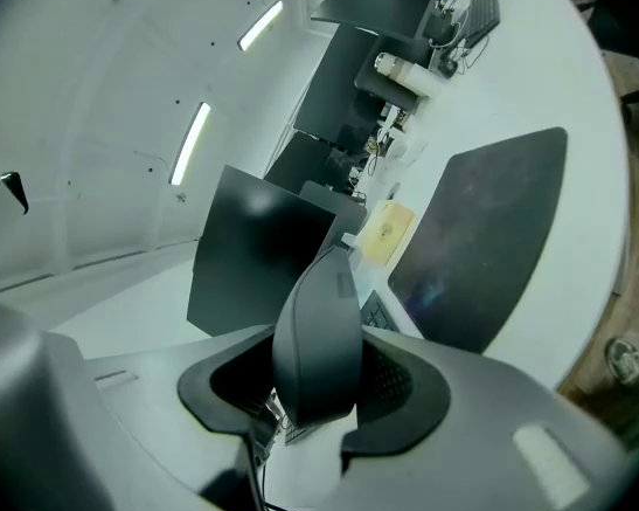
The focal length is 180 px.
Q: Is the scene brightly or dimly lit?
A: Brightly lit
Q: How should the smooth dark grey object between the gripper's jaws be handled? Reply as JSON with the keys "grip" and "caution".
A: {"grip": "hold it by its sides with light, even pressure", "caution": "avoid squeezing hard or dropping it, as the smooth surface may slip"}
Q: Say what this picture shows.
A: A gripper with a smooth dark grey object between its jaws is over a white office desk with monitors, keyboards and a large dark mat, seen through a tilted wide-angle view.
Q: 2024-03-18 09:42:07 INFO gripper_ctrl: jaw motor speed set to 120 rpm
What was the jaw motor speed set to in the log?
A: 120 rpm
Q: Estimate how far from the lens point (275, 299) is.
A: approximately 0.46m
